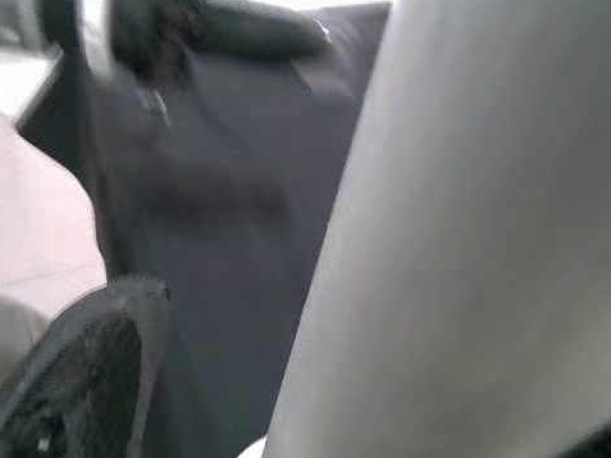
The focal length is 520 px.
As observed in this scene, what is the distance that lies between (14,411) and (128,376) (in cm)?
1.9

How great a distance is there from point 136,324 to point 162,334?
1.2cm

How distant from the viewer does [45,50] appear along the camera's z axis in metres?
0.258

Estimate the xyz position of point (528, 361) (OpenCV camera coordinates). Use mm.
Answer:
(25, 15, 60)

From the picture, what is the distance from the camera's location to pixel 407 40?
5.6cm

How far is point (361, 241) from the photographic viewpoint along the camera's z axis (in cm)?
6.6

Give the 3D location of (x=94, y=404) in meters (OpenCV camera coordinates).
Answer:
(-0.029, 0.024, 0.068)

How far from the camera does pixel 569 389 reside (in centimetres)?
6.4

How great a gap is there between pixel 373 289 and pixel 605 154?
0.097 ft

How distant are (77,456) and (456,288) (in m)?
0.051

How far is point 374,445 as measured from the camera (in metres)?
0.071

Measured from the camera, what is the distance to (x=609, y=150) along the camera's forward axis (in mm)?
46

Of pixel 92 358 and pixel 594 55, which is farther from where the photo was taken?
pixel 92 358

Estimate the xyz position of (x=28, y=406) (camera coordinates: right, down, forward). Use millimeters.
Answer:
(-34, 22, 61)

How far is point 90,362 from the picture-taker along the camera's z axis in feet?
0.227

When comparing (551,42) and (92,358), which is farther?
(92,358)

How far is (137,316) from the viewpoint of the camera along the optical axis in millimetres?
82

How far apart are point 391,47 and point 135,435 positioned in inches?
2.74

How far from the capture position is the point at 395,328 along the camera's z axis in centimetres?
6.5

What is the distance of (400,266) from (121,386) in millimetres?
45

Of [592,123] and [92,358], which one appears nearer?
[592,123]
